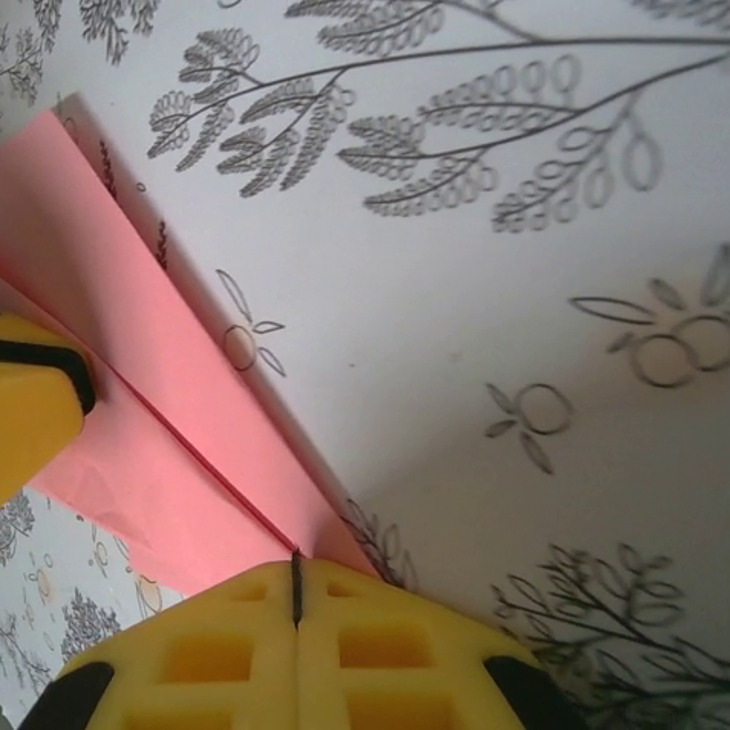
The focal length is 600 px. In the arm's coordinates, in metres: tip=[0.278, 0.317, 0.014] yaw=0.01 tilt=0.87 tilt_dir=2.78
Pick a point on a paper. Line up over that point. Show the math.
Paper: pixel (43, 224)
Where the gripper would land: (312, 583)
Offset right in the image ≈ -0.089 m
Offset up in the image ≈ 0.062 m
Image right, in the arm's axes = (cos(yaw), sin(yaw)) = (cos(0.01), sin(0.01)) = (1.000, 0.010)
Image up, in the arm's axes = (-sin(yaw), cos(yaw)) = (-0.010, 1.000)
Move = offset right · image right + offset up · image up = -0.089 · (1.000, 0.010) + 0.062 · (-0.010, 1.000) = (-0.090, 0.061) m
Target = tip + move = (0.278, 0.317) + (-0.090, 0.061) = (0.188, 0.378) m
Length of the move = √((-0.090)² + 0.061²) = 0.109 m
Lined up before moving (within 0.02 m)? 0.109 ≥ 0.02, so no
